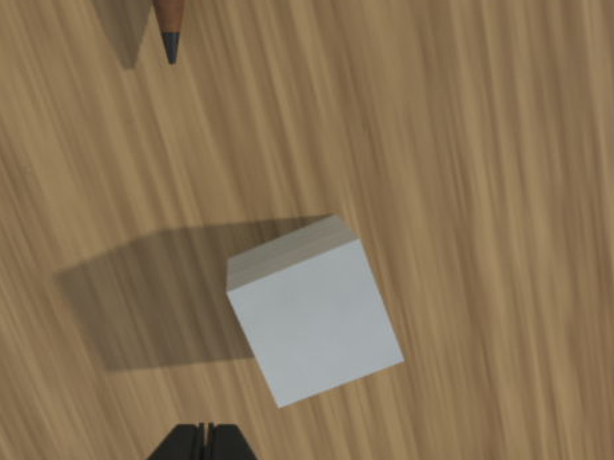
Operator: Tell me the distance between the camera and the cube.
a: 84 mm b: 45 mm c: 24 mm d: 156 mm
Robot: d
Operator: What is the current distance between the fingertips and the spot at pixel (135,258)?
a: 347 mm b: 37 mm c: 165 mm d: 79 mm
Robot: d
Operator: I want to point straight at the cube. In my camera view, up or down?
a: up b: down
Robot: a
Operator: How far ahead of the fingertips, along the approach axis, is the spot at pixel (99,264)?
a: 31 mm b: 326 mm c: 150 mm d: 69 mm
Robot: d
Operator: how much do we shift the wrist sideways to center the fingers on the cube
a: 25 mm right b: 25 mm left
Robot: a
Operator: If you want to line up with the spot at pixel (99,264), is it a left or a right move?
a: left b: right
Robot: a
